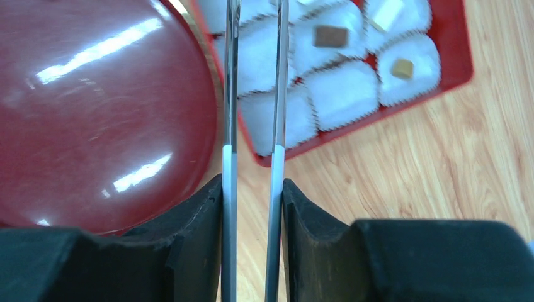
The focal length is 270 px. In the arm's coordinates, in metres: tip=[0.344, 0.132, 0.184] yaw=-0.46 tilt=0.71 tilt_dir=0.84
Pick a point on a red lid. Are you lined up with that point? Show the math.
Red lid: at (110, 89)
Where the gripper would land if lowered straight down: (228, 138)
Gap right in the picture ≈ -0.119 m
Gap up in the picture ≈ 0.055 m
Picture right, in the arm's axes = (cos(yaw), sin(yaw)) = (cos(-0.46), sin(-0.46)) = (0.896, -0.444)
Picture up, in the arm's axes = (-sin(yaw), cos(yaw)) = (0.444, 0.896)
Move = gap right × picture right + gap up × picture up = -0.119 × (0.896, -0.444) + 0.055 × (0.444, 0.896) = (-0.082, 0.102) m
Target = tip + move = (0.344, 0.132) + (-0.082, 0.102) = (0.262, 0.234) m
Distance to move = √((-0.082)² + 0.102²) = 0.131 m
Lined up (within 0.02 m)? 0.131 ≥ 0.02, so no
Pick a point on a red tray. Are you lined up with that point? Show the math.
Red tray: at (448, 33)
Where the gripper would land if lowered straight down: (228, 138)
Gap right in the picture ≈ 0.239 m
Gap up in the picture ≈ 0.113 m
Picture right, in the arm's axes = (cos(yaw), sin(yaw)) = (cos(-0.46), sin(-0.46)) = (0.896, -0.444)
Picture up, in the arm's axes = (-sin(yaw), cos(yaw)) = (0.444, 0.896)
Move = gap right × picture right + gap up × picture up = 0.239 × (0.896, -0.444) + 0.113 × (0.444, 0.896) = (0.264, -0.005) m
Target = tip + move = (0.344, 0.132) + (0.264, -0.005) = (0.608, 0.127) m
Distance to move = √(0.264² + (-0.005)²) = 0.264 m
Lined up (within 0.02 m)? 0.264 ≥ 0.02, so no
